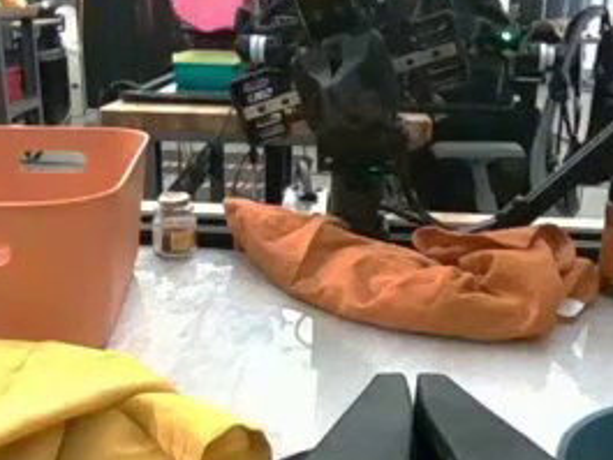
Q: Is the spot at x=160, y=105 more remote from the camera than the spot at x=209, y=239?
A. Yes
B. No
A: A. Yes
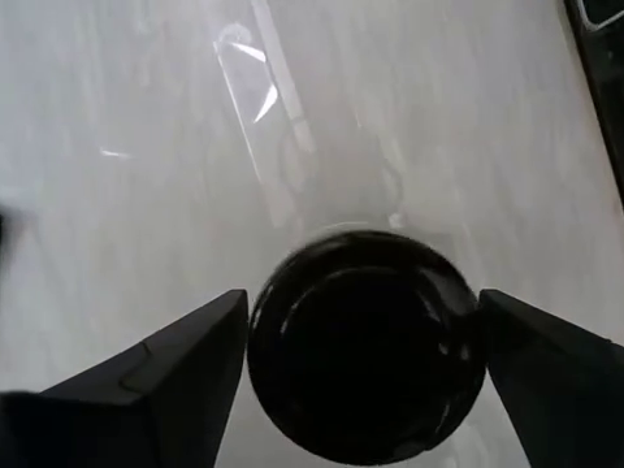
Q: Is the spot at x=596, y=359 more remote from the camera than the spot at x=315, y=151?
A. No
B. Yes
A: A. No
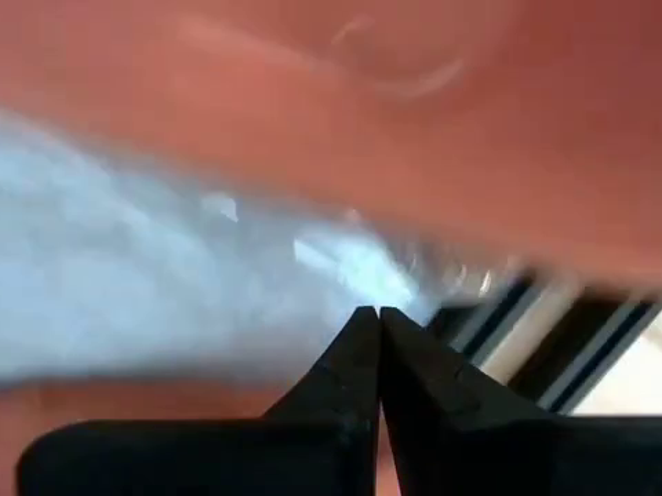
Q: Is the spot at x=413, y=83 more remote from the camera than the spot at x=368, y=372?
A. Yes
B. No
A: A. Yes
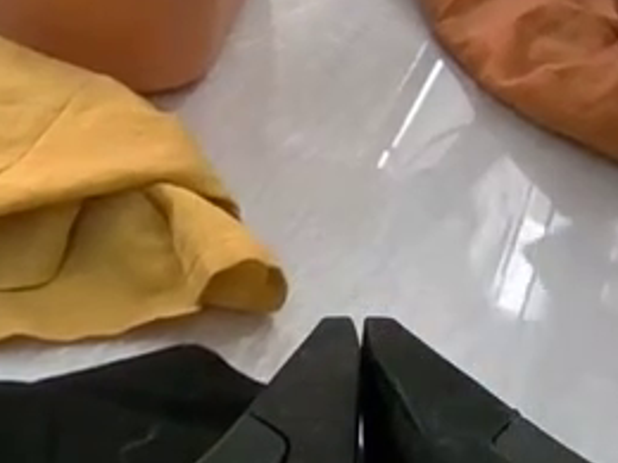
Q: Is the spot at x=77, y=430 more remote from the camera than the spot at x=545, y=205?
A. No
B. Yes
A: A. No
